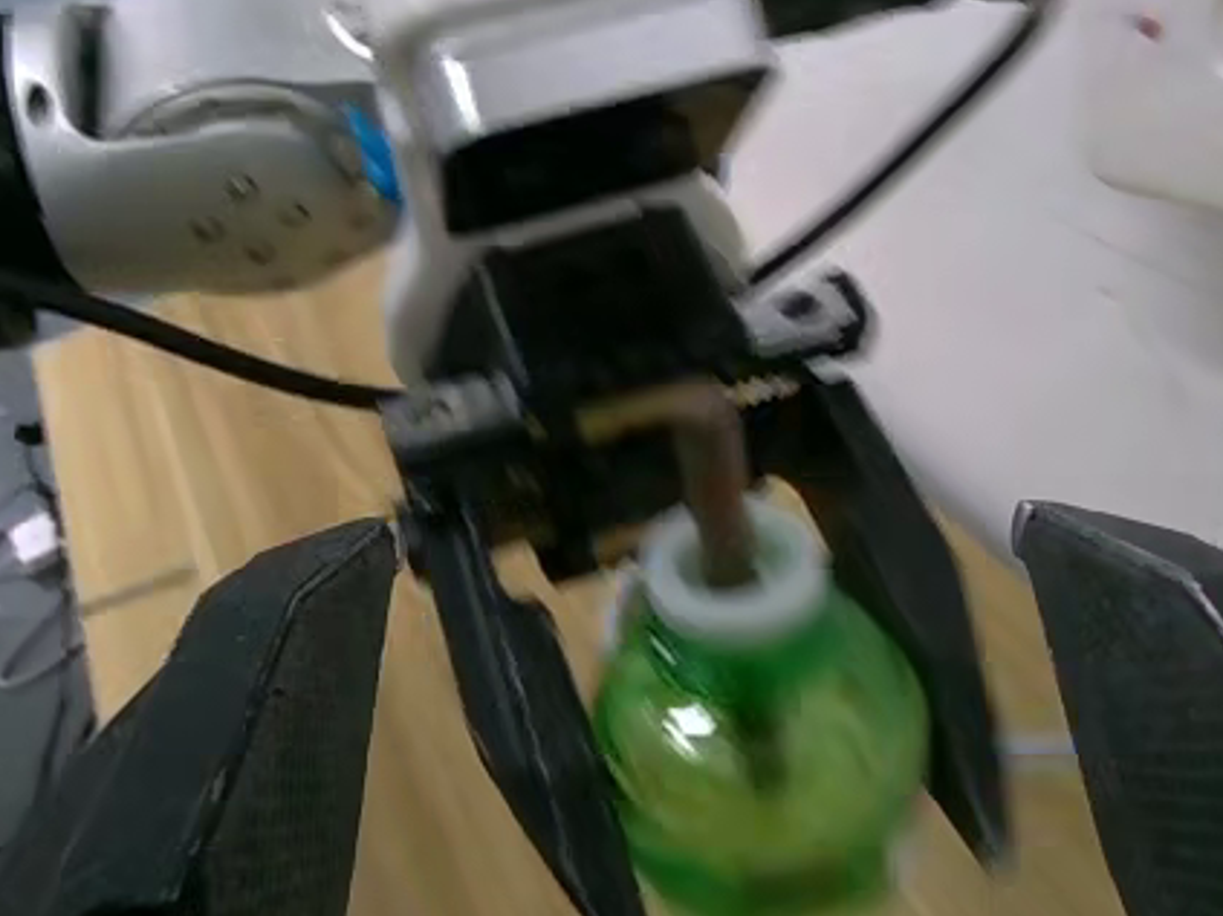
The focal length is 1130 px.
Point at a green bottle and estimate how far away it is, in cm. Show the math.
Position in the image: (805, 755)
Endpoints: (608, 762), (911, 675)
Size in pixels = sqrt((911 - 608)^2 + (762 - 675)^2) = 315 px
Real size: about 4.2 cm
Distance = focal length * real size / size in pixels = 1130 * 4.2 / 315 = 15.1 cm
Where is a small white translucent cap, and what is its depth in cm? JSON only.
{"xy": [747, 616], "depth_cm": 14.2}
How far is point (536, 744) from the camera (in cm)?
14.9
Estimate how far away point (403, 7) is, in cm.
12.5
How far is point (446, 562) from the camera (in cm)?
17.2
